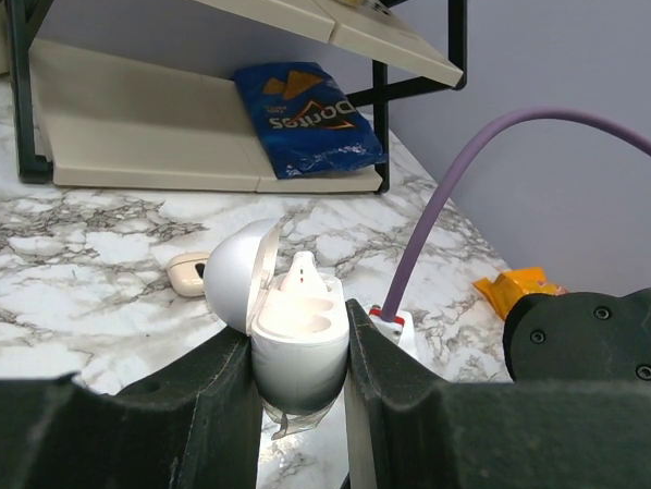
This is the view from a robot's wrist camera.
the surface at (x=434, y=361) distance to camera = 0.514 m
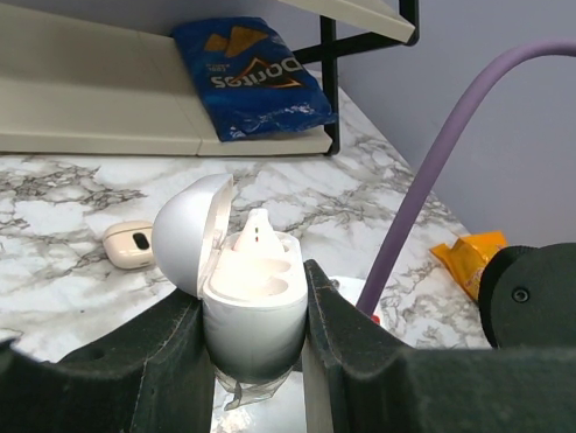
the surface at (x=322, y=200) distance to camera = 0.644 m
